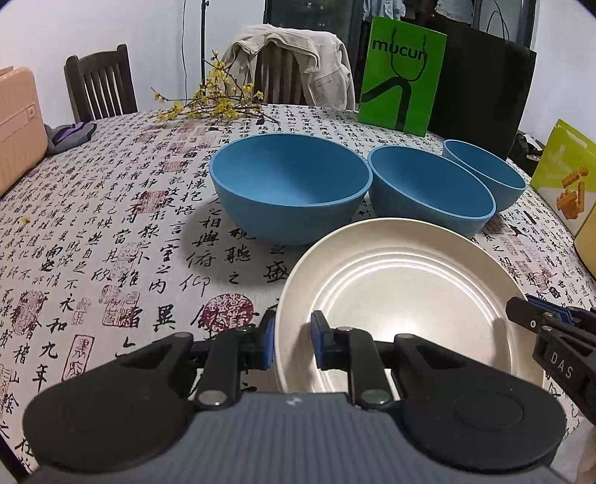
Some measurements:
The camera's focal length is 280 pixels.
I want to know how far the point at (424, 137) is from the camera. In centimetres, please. Around 60.0 centimetres.
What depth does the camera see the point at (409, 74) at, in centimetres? The camera is 50.7 centimetres from the point at (409, 74).
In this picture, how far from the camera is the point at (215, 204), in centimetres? 31.8 centimetres from the camera.
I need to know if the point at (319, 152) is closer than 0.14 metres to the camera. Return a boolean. False
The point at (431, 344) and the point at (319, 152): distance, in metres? Approximately 0.262 metres.
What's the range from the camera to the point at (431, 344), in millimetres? It's about 86 millimetres away.
